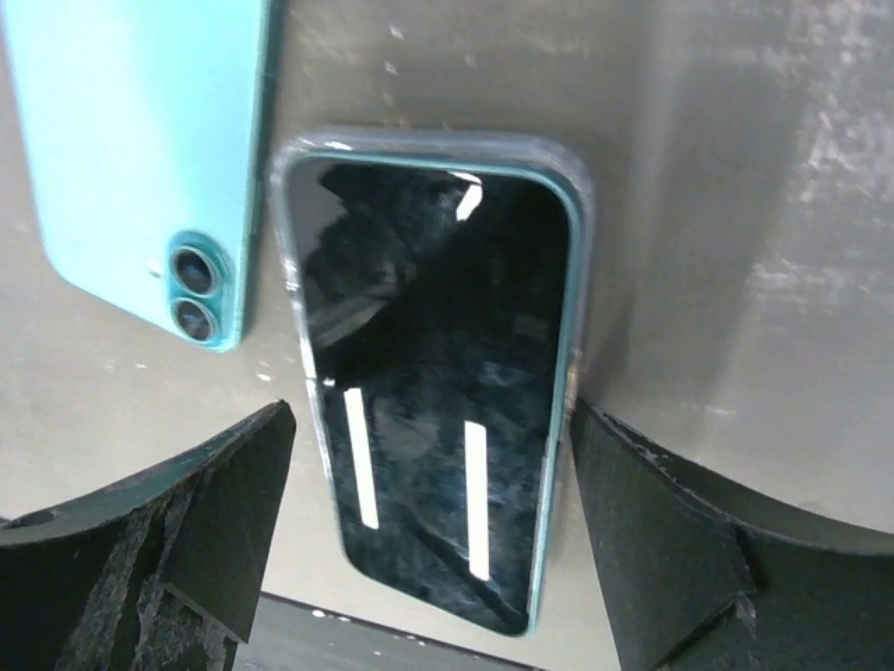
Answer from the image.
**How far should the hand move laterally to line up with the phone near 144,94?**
7.1 cm left.

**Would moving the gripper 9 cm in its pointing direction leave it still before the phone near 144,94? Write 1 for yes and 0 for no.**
0

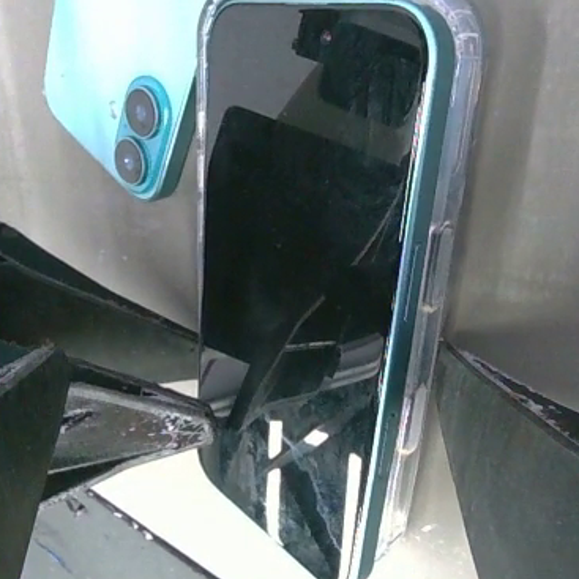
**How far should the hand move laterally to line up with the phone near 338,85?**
1.9 cm right.

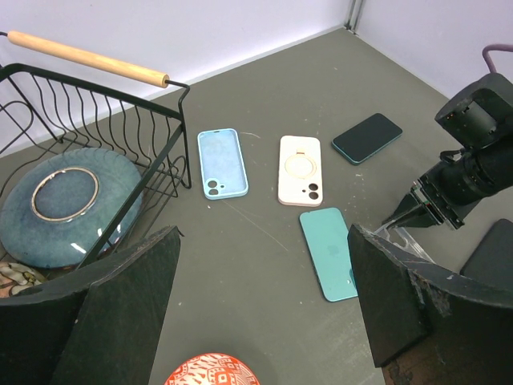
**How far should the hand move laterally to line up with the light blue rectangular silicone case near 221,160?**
7.6 cm left.

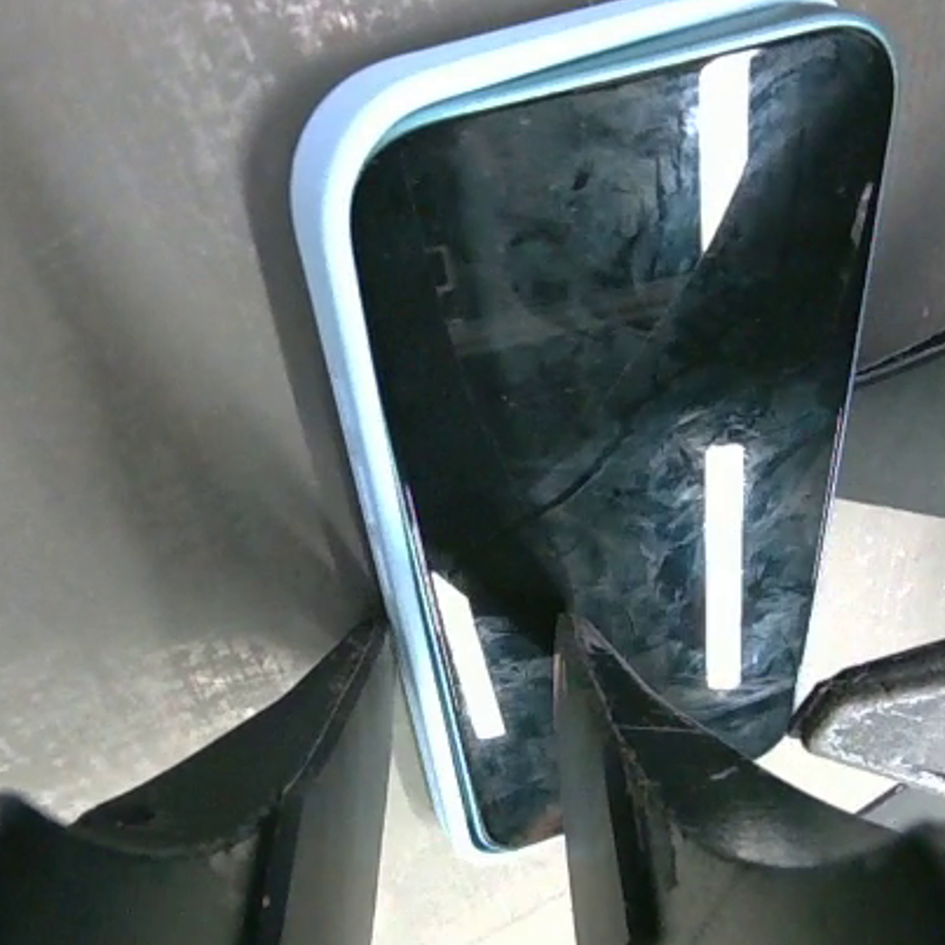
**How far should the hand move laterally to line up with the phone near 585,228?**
1.3 cm right.

